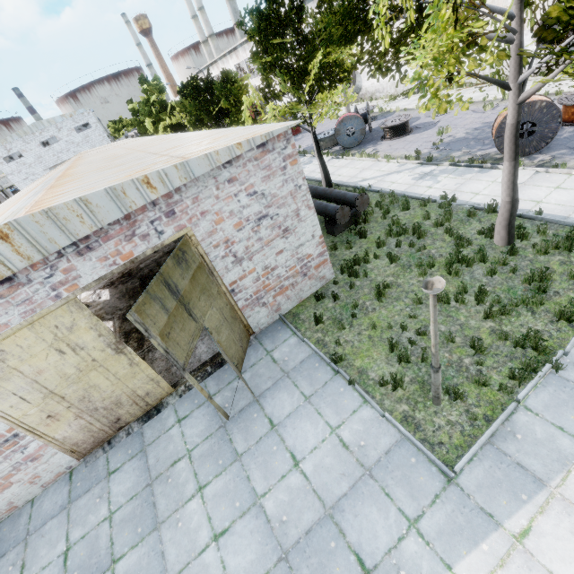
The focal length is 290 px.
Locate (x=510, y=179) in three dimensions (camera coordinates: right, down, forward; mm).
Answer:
(5860, -2807, 7516)

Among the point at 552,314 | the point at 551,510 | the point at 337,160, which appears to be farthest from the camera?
the point at 337,160

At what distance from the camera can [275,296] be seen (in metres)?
9.10

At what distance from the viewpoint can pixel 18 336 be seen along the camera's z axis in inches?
234

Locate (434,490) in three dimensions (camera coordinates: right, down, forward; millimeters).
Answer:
(2534, 3489, 4930)

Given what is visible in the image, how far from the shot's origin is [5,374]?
19.9 ft

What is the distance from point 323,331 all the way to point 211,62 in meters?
61.8

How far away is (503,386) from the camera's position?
5484 millimetres

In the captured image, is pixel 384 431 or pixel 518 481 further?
pixel 384 431

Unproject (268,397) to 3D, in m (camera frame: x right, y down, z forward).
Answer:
(-0.47, 2.85, 7.38)

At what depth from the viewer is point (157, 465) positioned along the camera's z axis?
700 centimetres

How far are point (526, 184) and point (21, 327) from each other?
1564cm

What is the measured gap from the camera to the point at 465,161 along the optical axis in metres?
12.9

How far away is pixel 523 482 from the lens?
15.2 ft

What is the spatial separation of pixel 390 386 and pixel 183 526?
5202 millimetres

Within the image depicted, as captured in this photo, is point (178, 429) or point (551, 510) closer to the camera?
point (551, 510)

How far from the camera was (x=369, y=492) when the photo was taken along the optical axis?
5199 mm

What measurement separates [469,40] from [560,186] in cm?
714

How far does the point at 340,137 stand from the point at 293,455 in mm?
20029

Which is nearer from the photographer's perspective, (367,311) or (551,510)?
(551,510)

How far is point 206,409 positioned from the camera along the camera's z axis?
775cm

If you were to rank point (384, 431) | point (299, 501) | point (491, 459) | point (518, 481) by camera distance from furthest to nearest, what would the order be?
point (384, 431), point (299, 501), point (491, 459), point (518, 481)

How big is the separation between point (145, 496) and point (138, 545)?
0.88 metres
